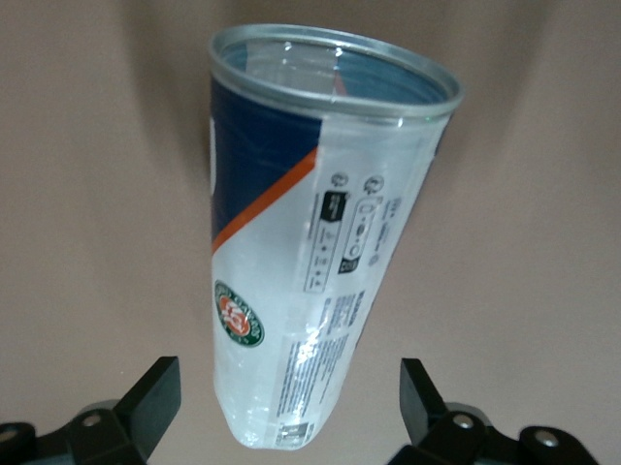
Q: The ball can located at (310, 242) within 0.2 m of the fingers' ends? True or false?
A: true
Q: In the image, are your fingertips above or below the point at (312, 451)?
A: above
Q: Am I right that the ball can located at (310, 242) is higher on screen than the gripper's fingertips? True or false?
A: true
